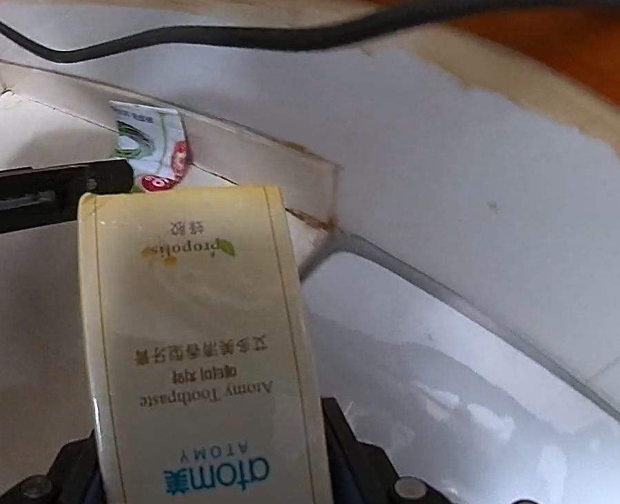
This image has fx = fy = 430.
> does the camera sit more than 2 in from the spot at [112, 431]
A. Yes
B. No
A.
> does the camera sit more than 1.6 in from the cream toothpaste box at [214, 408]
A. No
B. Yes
B.
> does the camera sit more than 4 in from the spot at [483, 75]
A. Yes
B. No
A.
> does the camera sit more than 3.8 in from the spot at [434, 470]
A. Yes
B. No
A.
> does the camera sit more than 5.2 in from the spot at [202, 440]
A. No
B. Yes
A.
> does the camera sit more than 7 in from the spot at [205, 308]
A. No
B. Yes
A.
